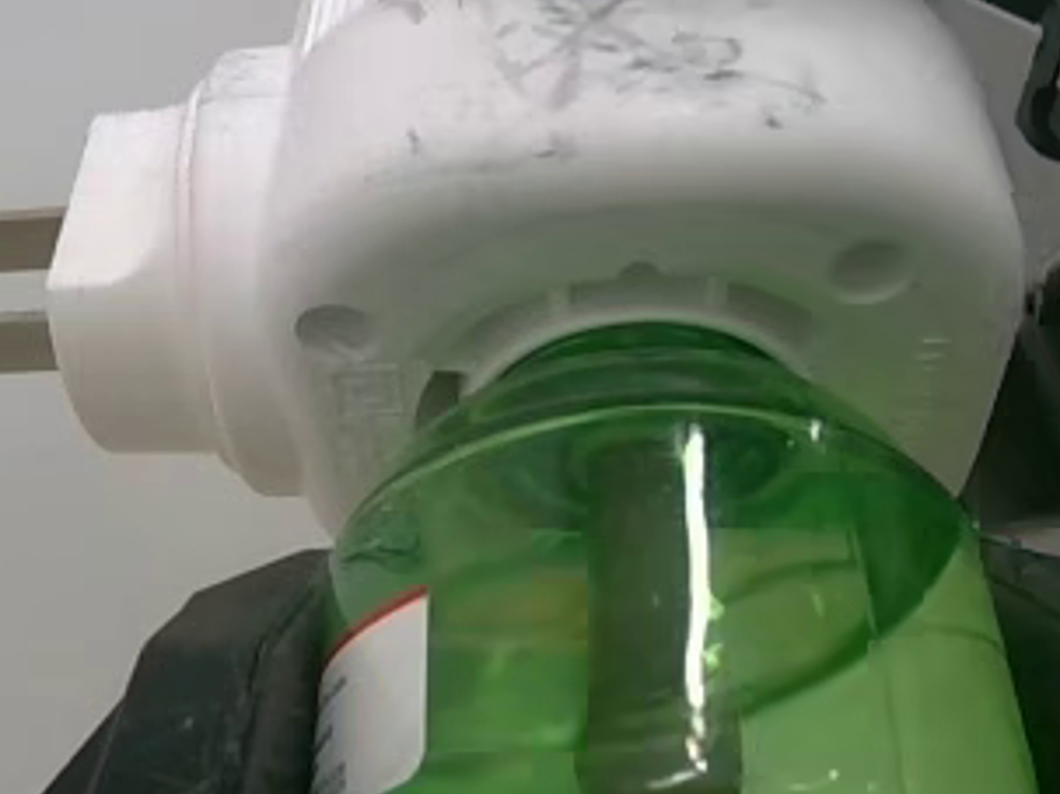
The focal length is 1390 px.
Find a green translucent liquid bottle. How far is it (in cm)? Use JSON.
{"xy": [676, 785], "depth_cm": 6.3}
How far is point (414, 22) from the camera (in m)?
0.081
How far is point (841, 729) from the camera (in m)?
0.065
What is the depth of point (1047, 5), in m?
0.136
